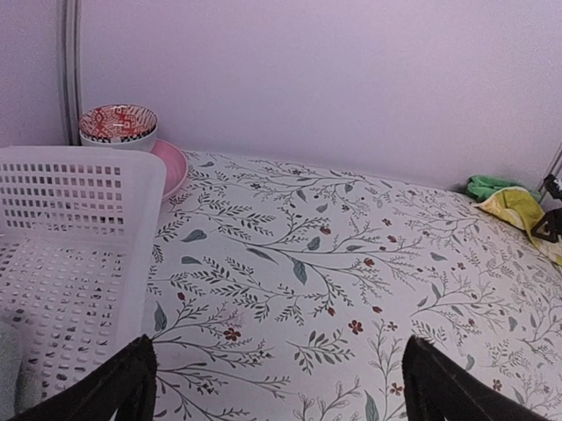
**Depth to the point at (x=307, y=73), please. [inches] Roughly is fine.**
18 inches.

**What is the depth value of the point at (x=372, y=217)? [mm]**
453 millimeters.

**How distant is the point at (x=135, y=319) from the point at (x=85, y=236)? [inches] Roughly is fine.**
8 inches.

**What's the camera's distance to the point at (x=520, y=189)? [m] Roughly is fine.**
0.56 meters.

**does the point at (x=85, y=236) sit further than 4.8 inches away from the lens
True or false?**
True.

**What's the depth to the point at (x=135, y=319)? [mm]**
143 millimeters.

